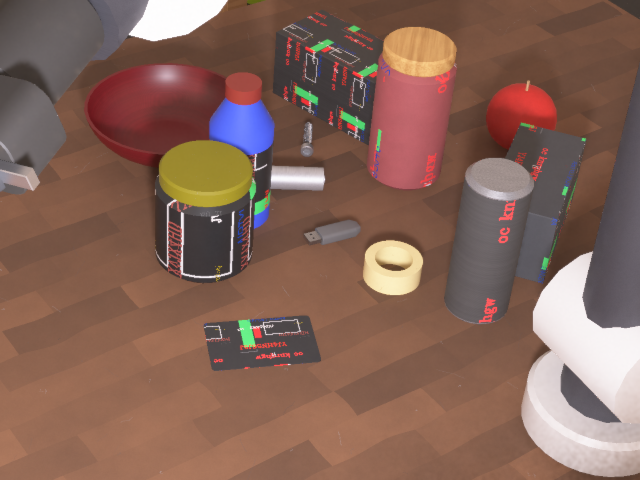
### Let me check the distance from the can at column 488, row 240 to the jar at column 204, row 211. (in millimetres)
223 millimeters

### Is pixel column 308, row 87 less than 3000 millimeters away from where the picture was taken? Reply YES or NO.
YES

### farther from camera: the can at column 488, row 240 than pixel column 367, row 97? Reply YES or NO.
NO

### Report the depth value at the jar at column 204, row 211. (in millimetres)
1065 millimeters

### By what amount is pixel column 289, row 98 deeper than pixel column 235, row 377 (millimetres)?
302 millimeters

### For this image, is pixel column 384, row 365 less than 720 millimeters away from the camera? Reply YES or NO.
NO

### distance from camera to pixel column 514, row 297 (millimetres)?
1130 millimeters

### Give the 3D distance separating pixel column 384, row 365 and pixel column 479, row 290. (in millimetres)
97 millimeters

